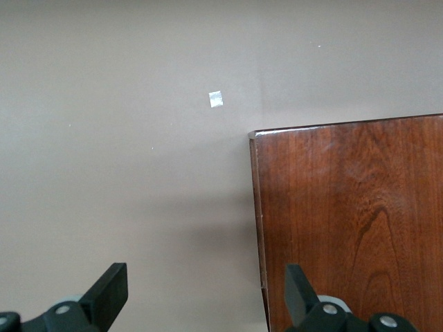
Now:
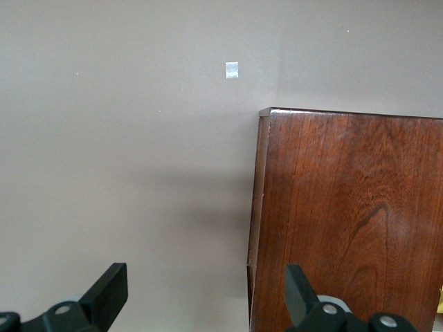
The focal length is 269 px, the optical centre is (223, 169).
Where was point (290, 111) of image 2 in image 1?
[274, 131]
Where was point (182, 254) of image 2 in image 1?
[194, 287]
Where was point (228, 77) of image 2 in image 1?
[213, 106]
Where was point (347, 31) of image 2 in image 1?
[319, 46]
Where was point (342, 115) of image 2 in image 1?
[325, 127]
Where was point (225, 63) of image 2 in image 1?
[208, 93]
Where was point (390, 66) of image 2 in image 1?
[365, 72]
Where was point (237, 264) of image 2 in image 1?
[252, 288]
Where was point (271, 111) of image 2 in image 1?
[256, 134]
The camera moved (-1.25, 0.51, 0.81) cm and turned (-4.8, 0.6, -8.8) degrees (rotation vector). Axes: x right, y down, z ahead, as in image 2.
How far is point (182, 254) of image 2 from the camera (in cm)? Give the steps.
Same point in image 1: (194, 287)
Lens distortion: small
Corrected for the turn = (194, 287) rotated by (4.8, -0.6, 8.8) degrees = (177, 255)
Shift in x = 177 - 182 = -5 px, too small to triangulate
Estimated depth ≈ 59.4 cm
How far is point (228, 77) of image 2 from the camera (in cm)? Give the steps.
Same point in image 1: (213, 106)
Lens distortion: small
Corrected for the turn = (213, 106) rotated by (4.8, -0.6, 8.8) degrees = (222, 81)
Shift in x = 222 - 228 = -6 px, too small to triangulate
Estimated depth ≈ 52.2 cm
